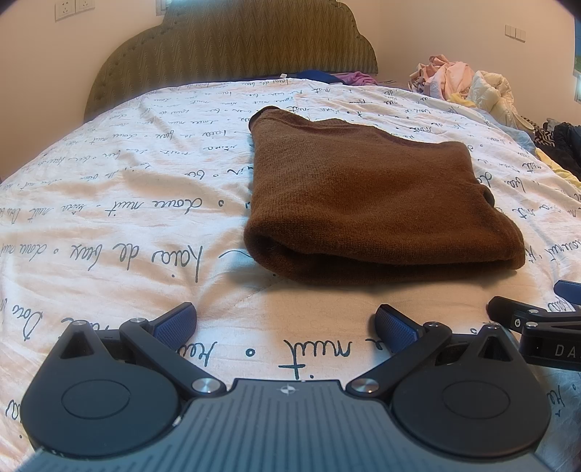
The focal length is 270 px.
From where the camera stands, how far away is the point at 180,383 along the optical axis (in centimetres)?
6.0

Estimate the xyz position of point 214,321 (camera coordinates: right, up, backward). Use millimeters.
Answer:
(-37, -40, -132)

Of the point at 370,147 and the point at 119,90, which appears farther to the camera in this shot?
the point at 119,90

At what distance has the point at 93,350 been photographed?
0.065m

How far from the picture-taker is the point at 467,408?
0.044m

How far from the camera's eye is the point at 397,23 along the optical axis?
4.936ft

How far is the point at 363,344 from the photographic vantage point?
4.84 inches

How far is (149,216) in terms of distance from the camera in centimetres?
19.8

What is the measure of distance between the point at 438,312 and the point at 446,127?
460 millimetres

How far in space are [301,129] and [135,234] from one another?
8.52 inches

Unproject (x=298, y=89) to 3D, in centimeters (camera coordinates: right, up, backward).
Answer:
(2.7, 35.2, -54.6)

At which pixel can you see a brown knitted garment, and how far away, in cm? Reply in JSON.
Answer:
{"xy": [367, 203], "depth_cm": 16.2}

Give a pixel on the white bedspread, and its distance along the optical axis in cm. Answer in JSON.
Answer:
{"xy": [127, 218], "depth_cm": 19.5}

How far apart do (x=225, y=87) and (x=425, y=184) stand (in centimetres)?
55.9

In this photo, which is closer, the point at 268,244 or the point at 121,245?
the point at 268,244

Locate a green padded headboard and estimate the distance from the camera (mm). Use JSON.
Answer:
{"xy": [232, 47], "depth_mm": 994}

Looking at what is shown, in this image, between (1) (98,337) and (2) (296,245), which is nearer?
(1) (98,337)

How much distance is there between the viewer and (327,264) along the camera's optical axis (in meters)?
0.146

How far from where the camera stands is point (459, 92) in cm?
72.9

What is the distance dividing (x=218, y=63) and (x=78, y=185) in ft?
3.509
